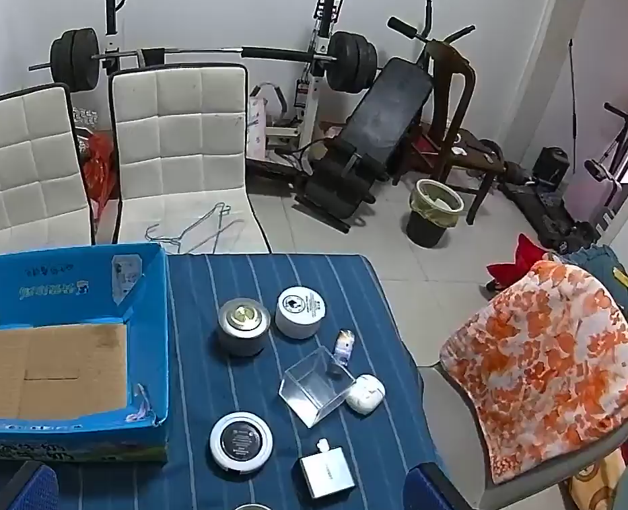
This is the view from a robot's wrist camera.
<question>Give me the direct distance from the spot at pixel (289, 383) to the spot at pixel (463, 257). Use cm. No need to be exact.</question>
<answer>179 centimeters</answer>
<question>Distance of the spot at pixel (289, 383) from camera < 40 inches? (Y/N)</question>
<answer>Y</answer>
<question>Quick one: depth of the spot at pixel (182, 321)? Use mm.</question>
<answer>570 millimeters</answer>
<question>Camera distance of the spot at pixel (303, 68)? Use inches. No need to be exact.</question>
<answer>86 inches</answer>
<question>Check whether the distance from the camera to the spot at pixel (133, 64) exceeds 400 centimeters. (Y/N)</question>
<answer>N</answer>
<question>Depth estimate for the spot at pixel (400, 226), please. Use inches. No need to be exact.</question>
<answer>85 inches</answer>
